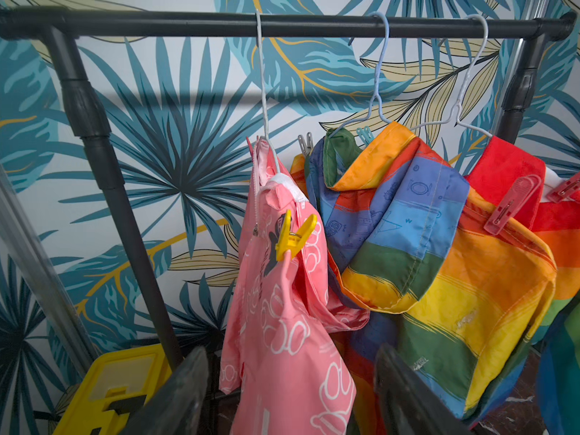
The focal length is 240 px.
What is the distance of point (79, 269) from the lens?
0.542m

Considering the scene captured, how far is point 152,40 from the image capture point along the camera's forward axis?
43.6 cm

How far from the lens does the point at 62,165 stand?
0.462 m

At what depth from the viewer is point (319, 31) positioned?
0.273 m

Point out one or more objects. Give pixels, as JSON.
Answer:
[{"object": "yellow clothespin", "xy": [294, 237]}]

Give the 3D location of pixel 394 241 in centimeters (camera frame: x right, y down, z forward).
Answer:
(12.2, 2.6, 28.4)

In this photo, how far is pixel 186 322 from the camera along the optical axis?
2.219 feet

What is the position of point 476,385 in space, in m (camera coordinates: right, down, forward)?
(0.194, 0.164, 0.252)

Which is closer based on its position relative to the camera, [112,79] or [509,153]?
[509,153]

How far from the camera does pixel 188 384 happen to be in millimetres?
78

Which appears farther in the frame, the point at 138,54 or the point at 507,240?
the point at 138,54

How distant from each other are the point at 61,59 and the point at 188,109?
0.884 ft

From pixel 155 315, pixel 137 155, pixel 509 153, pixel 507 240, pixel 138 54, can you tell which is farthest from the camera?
pixel 137 155

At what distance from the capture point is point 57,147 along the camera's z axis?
1.478ft

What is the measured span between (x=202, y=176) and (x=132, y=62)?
0.225m

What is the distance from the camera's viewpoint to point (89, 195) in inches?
19.49

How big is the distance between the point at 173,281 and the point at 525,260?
0.660 meters

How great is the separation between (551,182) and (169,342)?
21.37 inches
